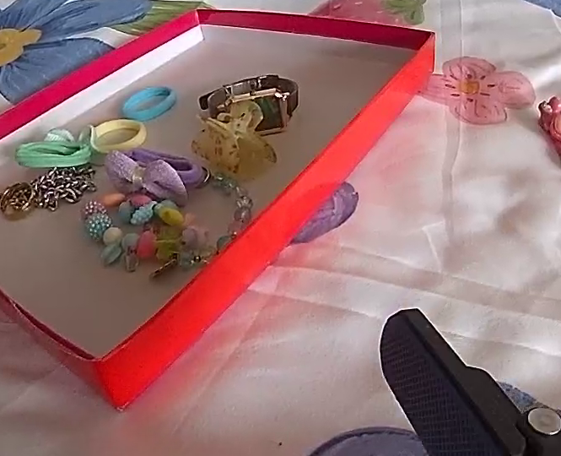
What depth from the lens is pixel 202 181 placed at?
25.2 cm

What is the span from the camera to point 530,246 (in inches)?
8.48

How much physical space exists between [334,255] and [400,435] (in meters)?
0.085

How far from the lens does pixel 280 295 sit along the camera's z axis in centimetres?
19.9

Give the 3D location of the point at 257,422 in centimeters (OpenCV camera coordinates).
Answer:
(-0.5, 6.1, 15.5)

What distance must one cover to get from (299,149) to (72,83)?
0.580 feet

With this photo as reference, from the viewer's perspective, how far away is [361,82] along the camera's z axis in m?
0.322

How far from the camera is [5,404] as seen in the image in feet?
0.495

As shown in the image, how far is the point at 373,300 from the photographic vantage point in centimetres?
19.5

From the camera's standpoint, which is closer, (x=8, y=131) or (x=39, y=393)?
(x=39, y=393)

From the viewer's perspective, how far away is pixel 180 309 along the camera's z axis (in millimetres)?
166

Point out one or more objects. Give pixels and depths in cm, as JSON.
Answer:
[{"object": "red tray", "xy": [262, 241], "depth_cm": 19.7}, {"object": "pink charm", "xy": [558, 126], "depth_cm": 26.7}]

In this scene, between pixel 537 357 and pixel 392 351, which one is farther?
pixel 537 357

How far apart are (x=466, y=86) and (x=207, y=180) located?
187 mm

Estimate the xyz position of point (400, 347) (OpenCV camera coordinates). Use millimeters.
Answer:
(27, 26, 109)

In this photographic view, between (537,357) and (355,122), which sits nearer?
(537,357)

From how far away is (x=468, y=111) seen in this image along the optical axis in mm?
299

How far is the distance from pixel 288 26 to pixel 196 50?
78mm
